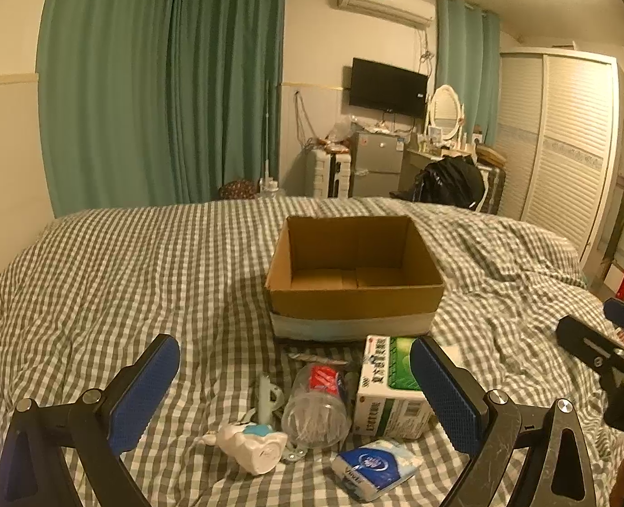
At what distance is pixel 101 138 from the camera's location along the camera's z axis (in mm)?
917

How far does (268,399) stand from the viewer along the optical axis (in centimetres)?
29.9

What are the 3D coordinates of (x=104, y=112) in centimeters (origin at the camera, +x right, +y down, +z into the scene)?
(-94.0, -66.4, 90.3)

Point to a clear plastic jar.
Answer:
(316, 406)

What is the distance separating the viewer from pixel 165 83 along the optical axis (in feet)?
5.67

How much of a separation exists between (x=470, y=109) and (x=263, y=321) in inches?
114.82

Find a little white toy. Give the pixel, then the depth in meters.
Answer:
(255, 444), 0.208 meters

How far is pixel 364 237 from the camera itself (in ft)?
1.59

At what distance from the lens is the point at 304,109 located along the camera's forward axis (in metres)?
2.12

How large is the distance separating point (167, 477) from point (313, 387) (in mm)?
193

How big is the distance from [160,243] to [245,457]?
516mm

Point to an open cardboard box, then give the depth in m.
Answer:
(353, 274), 0.513 m

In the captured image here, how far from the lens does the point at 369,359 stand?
0.28 m

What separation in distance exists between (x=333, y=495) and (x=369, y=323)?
8.36 inches

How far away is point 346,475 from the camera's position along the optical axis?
19.0 centimetres

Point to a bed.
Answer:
(100, 274)

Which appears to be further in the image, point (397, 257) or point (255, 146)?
point (255, 146)

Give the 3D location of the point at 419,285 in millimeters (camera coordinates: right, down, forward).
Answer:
(167, 49, 413)

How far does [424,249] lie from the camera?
1.328 feet

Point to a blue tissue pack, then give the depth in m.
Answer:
(375, 466), 0.188 m

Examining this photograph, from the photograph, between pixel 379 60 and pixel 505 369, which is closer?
pixel 505 369

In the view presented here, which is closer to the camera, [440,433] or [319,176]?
[440,433]
